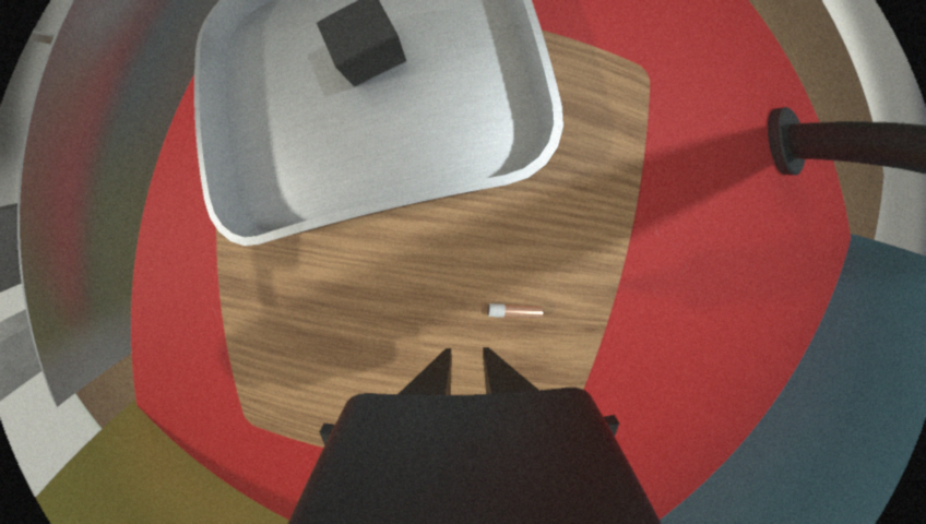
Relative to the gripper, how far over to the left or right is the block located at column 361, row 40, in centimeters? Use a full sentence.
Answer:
The lateral shift required before the jaws line up with the block located at column 361, row 40 is 6.6 cm to the left.
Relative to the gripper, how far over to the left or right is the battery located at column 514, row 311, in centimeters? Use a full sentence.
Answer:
The lateral shift required before the jaws line up with the battery located at column 514, row 311 is 3.9 cm to the right.
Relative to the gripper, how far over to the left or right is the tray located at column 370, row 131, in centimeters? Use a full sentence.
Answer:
The lateral shift required before the jaws line up with the tray located at column 370, row 131 is 7.1 cm to the left.
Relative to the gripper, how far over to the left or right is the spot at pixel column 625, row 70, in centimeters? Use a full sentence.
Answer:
The lateral shift required before the jaws line up with the spot at pixel column 625, row 70 is 13.8 cm to the right.
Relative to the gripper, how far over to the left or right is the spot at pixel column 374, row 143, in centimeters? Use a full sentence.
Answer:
The lateral shift required before the jaws line up with the spot at pixel column 374, row 143 is 6.8 cm to the left.
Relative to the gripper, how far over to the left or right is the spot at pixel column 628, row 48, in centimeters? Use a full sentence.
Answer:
The lateral shift required before the jaws line up with the spot at pixel column 628, row 48 is 14.6 cm to the right.
